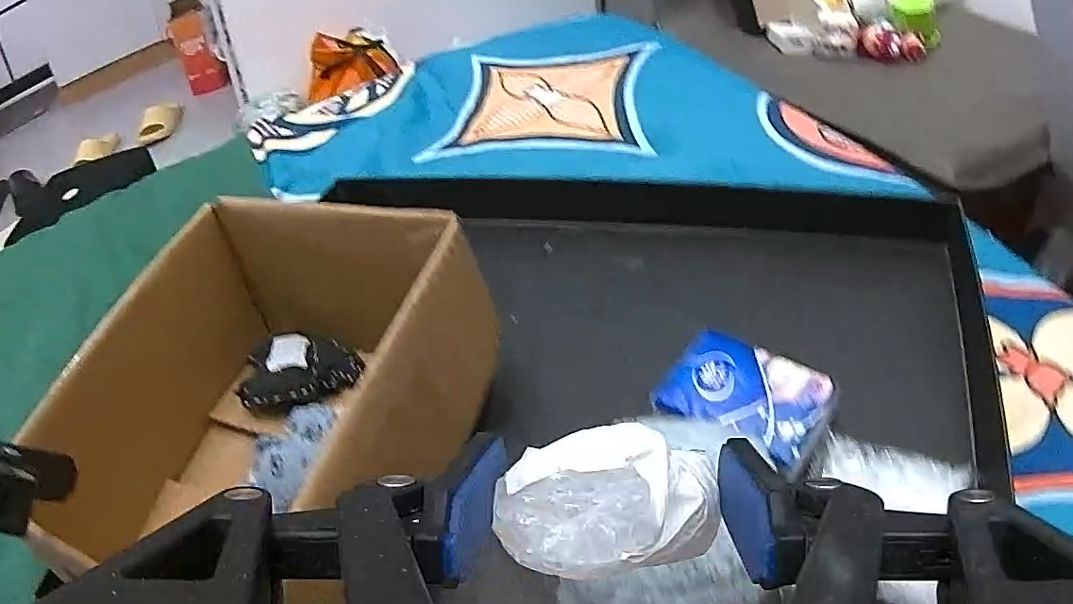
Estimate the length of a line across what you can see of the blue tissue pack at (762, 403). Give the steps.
Actual size ≈ 6.9 cm
Endpoints: (677, 362), (826, 434)
Apparent size = √((826 − 677)² + (434 − 362)²) = 165 px
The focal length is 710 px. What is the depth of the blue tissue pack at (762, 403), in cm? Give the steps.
Distance = focal length × actual size ÷ apparent size = 710 × 6.9 ÷ 165 = 29.7 cm
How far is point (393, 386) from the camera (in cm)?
22.7
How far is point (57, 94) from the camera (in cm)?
201.4
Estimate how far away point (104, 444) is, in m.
0.235
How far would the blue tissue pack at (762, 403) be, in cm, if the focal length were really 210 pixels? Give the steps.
Distance = focal length × actual size ÷ apparent size = 210 × 6.9 ÷ 165 = 8.8 cm
